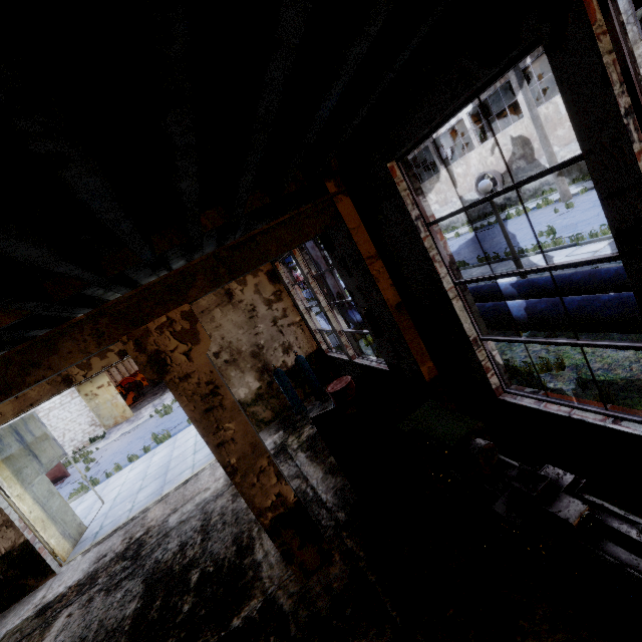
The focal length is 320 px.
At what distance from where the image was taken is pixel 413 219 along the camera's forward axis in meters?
3.69

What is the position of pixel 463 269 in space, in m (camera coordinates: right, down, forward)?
(6.87, -2.48, 15.44)

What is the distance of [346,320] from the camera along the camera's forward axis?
1370cm

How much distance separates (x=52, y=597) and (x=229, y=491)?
4.46m

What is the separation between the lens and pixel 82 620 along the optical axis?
5922 millimetres

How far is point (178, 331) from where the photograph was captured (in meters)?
3.79

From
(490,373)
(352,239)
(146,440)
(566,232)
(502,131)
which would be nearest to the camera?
(490,373)

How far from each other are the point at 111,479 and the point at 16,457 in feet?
17.9

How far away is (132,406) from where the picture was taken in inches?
1152

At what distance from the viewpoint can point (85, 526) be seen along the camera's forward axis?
9680 mm

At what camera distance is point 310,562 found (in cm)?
431

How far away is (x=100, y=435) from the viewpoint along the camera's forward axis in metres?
24.0

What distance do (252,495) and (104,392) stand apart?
2498cm

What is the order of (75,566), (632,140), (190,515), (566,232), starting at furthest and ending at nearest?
(566,232) → (75,566) → (190,515) → (632,140)

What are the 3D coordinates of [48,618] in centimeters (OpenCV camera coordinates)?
(-554, 605, 653)

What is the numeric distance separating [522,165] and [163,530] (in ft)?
94.2

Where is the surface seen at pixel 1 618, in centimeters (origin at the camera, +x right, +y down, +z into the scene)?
(-745, 693, 748)

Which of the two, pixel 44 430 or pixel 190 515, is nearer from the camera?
pixel 190 515

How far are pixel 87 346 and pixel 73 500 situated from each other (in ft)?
47.3

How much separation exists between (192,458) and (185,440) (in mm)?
2591

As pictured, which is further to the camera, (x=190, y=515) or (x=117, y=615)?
(x=190, y=515)

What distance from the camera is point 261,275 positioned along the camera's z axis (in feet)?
32.2

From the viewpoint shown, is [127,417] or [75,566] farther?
[127,417]
